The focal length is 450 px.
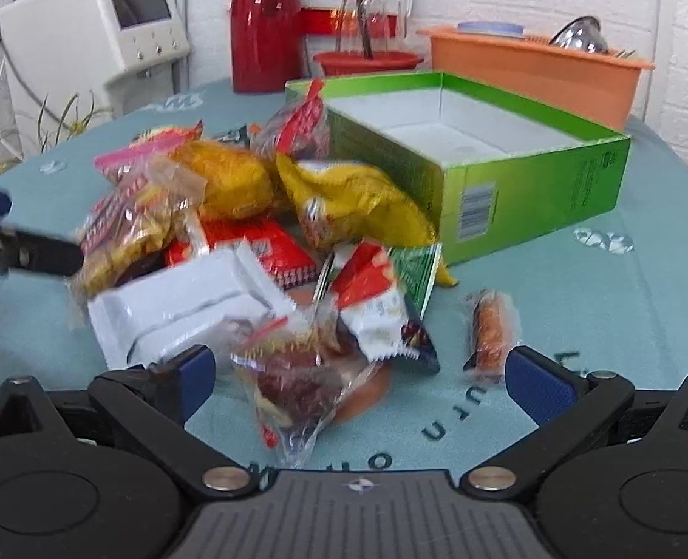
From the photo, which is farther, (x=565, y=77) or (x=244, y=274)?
(x=565, y=77)

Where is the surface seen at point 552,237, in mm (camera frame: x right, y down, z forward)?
(154, -29, 310)

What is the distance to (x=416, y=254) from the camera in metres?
0.237

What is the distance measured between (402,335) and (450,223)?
0.102 metres

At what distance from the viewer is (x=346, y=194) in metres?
0.220

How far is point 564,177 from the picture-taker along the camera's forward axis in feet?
0.945

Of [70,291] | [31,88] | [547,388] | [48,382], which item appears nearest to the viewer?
[547,388]

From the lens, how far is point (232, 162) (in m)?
0.266

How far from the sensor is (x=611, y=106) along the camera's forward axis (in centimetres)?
46.9

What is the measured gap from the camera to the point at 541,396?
104 millimetres

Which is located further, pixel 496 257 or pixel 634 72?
pixel 634 72

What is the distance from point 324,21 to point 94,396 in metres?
0.834

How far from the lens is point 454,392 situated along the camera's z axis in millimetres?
200

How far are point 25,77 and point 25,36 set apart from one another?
0.100m

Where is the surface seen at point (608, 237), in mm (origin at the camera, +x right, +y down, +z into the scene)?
(204, -29, 308)

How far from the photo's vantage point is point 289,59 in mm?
729

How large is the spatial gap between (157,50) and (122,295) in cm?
77.6

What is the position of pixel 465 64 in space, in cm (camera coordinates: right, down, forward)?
(15.2, -26.8, 50.9)

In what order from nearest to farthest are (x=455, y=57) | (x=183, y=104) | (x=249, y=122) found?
(x=455, y=57), (x=249, y=122), (x=183, y=104)

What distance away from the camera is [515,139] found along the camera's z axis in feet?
1.436

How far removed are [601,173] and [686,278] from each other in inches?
4.28

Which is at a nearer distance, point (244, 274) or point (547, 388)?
point (547, 388)

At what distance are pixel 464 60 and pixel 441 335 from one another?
41.9 cm
